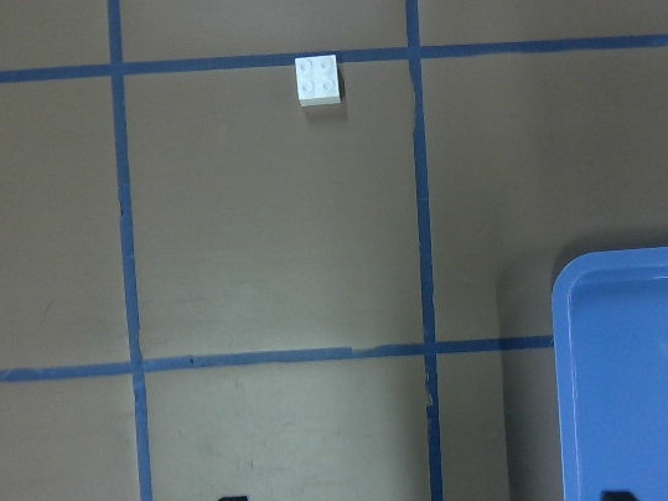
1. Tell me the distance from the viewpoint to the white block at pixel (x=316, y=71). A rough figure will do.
0.45 m
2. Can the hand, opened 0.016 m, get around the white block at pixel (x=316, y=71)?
No
